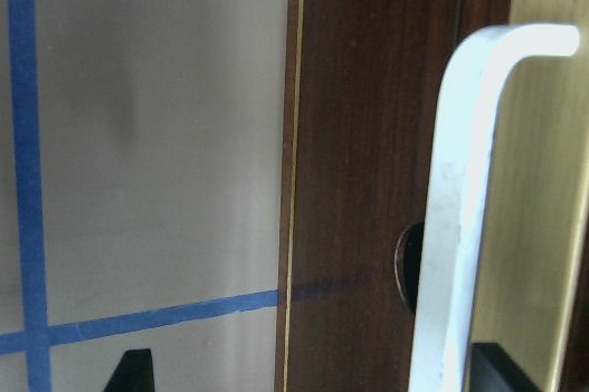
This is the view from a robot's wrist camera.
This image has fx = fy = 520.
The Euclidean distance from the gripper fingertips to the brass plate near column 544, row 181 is 85 millimeters.
